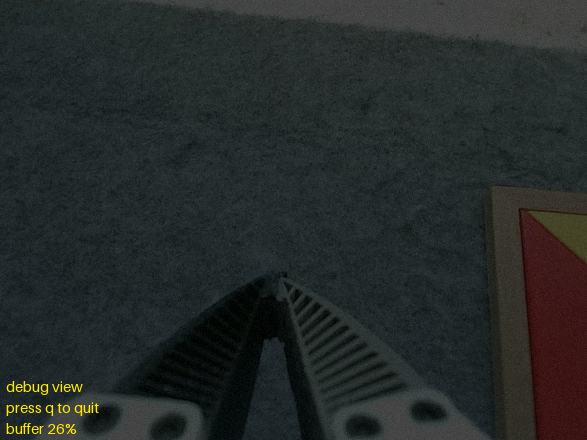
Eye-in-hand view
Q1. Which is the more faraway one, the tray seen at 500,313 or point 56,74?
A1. point 56,74

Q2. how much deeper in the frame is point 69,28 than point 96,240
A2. 5.2 cm

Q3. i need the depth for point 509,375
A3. 14.3 cm

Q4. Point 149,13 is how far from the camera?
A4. 23.6 cm

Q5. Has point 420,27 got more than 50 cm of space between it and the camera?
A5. no

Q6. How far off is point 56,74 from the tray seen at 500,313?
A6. 24.3 cm

